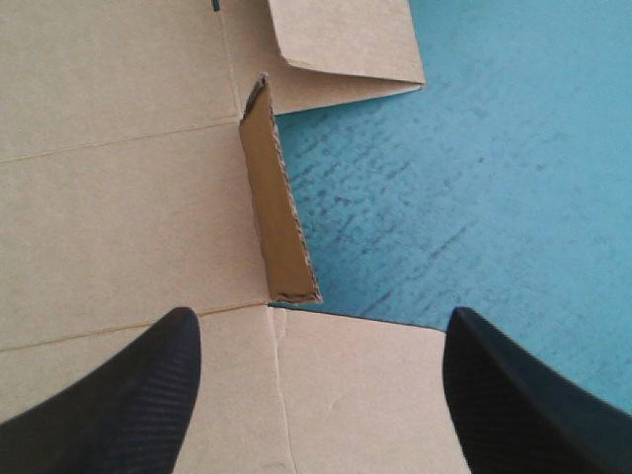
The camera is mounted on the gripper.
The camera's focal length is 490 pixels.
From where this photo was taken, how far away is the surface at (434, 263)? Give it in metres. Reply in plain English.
Somewhere near 0.263 m.
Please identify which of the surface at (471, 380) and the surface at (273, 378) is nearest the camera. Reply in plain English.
The surface at (471, 380) is closer.
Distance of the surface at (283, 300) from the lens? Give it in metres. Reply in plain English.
Close to 0.234 m.
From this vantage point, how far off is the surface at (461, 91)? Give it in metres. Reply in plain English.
The depth is 0.269 m.
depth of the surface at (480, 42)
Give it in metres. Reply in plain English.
The depth is 0.270 m.
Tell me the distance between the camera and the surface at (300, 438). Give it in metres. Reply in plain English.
Approximately 0.256 m.
